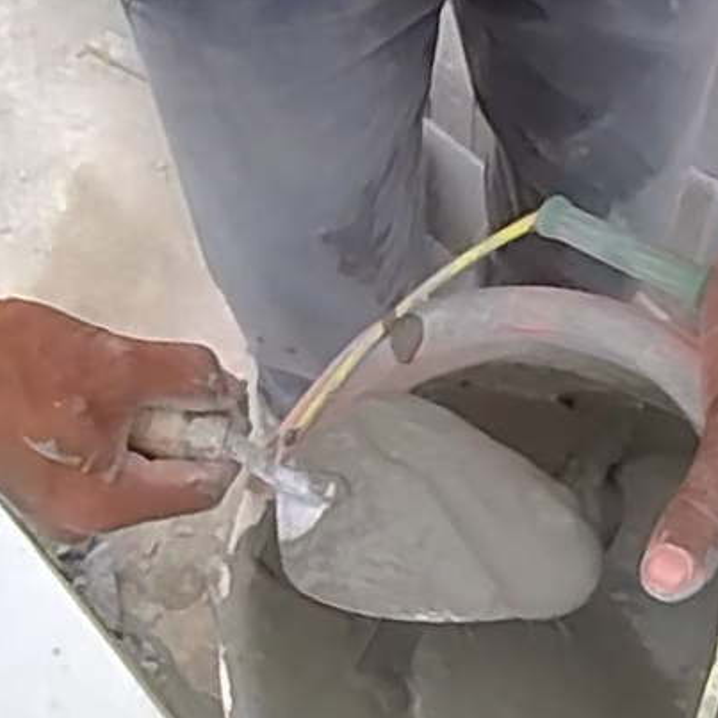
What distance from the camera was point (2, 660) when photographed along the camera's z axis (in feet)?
2.560

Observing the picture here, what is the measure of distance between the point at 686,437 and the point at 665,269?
213mm

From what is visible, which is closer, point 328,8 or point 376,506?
point 376,506

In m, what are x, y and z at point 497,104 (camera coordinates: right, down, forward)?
(0.093, -0.168, 0.763)

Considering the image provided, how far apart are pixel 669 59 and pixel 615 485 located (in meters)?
0.258

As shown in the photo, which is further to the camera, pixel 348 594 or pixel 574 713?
pixel 574 713

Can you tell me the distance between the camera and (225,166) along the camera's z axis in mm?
630

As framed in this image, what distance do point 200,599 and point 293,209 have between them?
670mm

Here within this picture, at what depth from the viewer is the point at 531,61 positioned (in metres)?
0.692

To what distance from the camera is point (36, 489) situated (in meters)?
0.402

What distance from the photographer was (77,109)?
63.16 inches

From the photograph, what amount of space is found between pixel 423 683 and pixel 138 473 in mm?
249

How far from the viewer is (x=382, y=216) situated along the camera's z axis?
67.5cm

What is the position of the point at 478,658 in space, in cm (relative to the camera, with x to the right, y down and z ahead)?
(6.6, 16.6, 60.1)

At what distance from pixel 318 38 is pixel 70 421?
0.888ft

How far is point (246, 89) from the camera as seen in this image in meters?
0.584

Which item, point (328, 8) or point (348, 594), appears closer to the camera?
point (348, 594)

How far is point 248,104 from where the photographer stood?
590mm

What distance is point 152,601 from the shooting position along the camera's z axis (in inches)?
46.75

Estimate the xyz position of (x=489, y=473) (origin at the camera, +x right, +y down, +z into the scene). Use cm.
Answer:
(5.0, 4.5, 42.9)

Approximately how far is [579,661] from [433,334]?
22.8 centimetres
